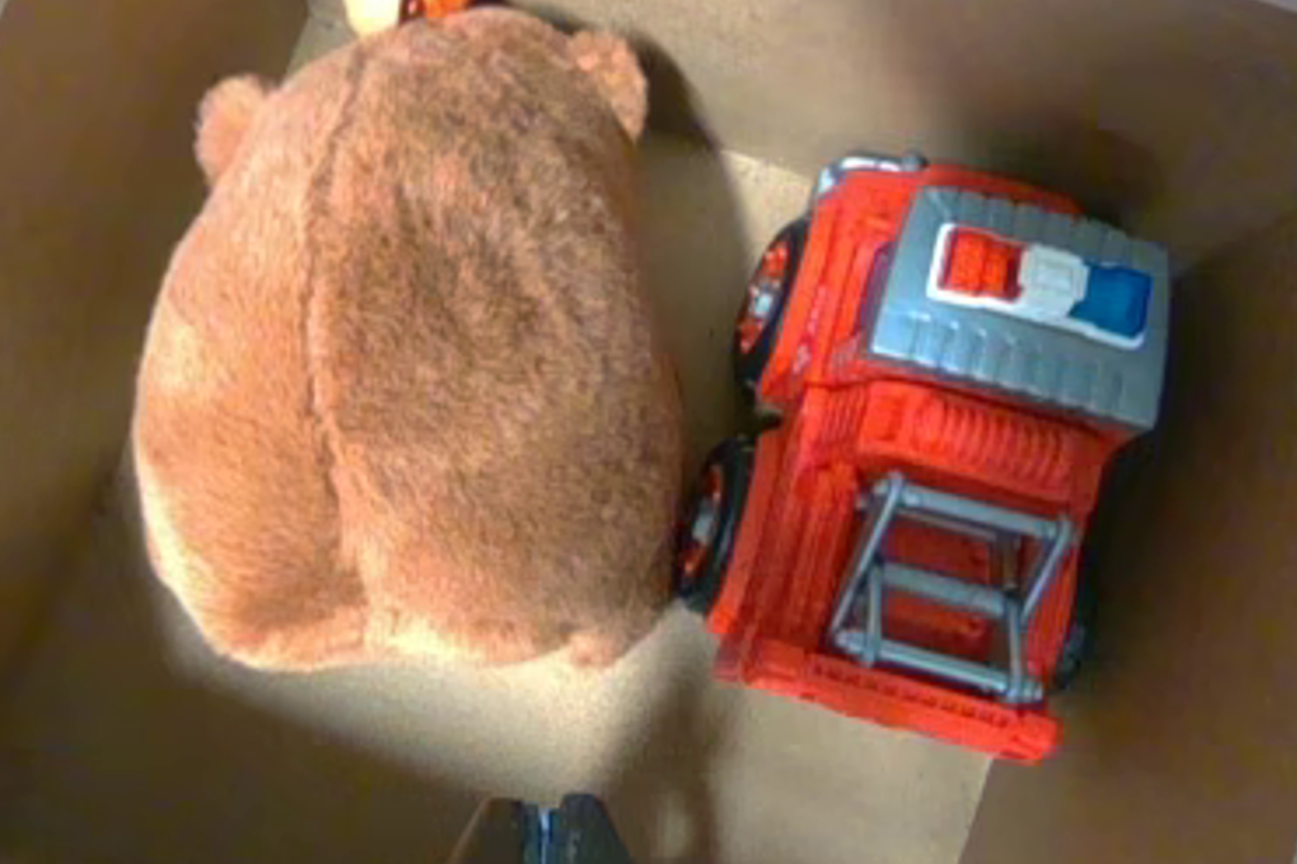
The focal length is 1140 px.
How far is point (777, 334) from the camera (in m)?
0.192
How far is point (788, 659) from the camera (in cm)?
16.6
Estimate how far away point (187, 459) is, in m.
0.142
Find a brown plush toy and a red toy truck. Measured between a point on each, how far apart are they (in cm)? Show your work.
Brown plush toy: pixel (410, 390), depth ≈ 13.6 cm
Red toy truck: pixel (952, 309), depth ≈ 15.8 cm
Gap across the image ≈ 7.4 cm
Depth gap = 15.8 − 13.6 = 2.2 cm
Total distance = √(gap across the image² + depth gap²) = √(7.4² + 2.2²) = 7.7 cm
